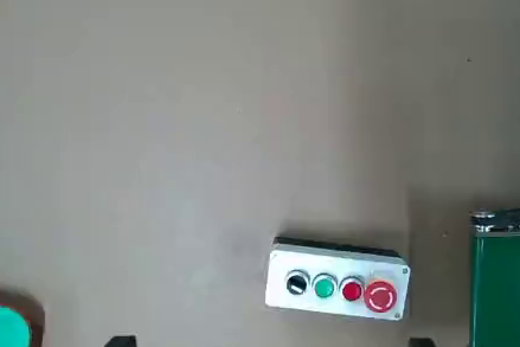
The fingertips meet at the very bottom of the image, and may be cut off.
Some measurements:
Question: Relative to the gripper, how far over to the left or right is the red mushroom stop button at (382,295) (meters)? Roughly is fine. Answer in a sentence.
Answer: To line the gripper up with the red mushroom stop button at (382,295), it needs to move 0.10 m right.

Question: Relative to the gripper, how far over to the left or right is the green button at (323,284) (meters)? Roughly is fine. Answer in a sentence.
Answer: To line the gripper up with the green button at (323,284), it needs to move 0.03 m right.

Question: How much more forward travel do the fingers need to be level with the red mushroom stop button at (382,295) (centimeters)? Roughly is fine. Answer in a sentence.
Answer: Counting only the direction the gripper points, the red mushroom stop button at (382,295) is ahead of the jaw tips by 37 cm.

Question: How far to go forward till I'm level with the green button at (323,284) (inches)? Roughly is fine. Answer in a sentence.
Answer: The gripper's remaining advance to be level with the green button at (323,284) is 15 in.

